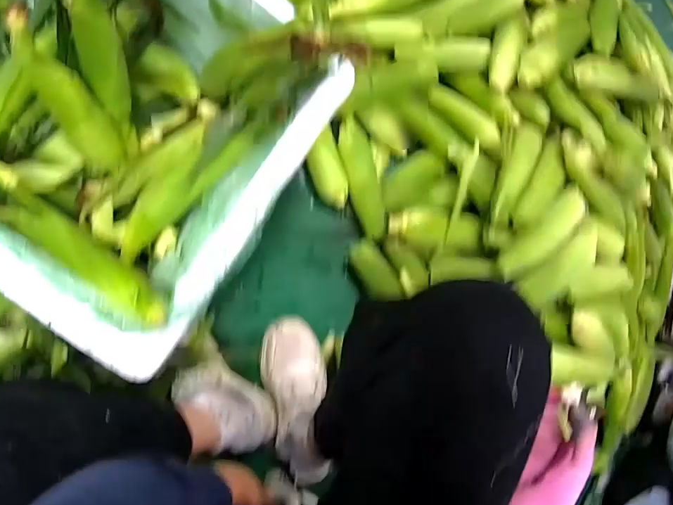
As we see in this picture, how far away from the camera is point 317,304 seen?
736 millimetres

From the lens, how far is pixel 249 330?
2.312 ft

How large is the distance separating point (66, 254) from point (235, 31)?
31.4cm

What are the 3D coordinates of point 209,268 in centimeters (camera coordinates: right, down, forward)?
(-12.6, 1.5, 41.6)

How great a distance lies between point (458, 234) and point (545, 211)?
0.516 ft

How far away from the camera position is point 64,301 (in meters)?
0.333

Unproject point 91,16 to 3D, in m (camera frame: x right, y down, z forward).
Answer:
(-0.226, -0.258, 0.348)

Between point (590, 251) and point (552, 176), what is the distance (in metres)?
0.131

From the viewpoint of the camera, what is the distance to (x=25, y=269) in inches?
12.09

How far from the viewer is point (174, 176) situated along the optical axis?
20.94 inches

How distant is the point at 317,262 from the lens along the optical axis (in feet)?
2.428

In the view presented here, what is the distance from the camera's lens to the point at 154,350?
15.49 inches

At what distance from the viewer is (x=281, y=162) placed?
0.461 meters

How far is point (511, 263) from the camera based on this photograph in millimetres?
630

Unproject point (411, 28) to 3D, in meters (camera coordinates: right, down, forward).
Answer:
(0.161, -0.397, 0.700)

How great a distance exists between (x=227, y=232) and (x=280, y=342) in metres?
0.254
